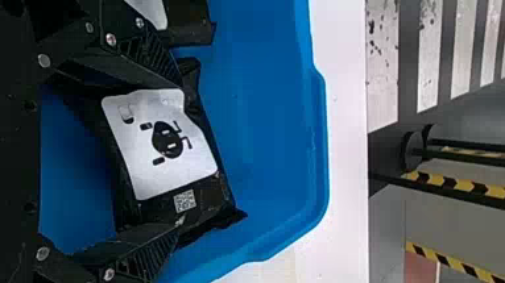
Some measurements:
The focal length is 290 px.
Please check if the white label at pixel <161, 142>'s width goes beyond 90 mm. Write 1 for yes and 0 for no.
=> 0
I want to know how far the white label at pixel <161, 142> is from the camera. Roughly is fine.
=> 17 cm
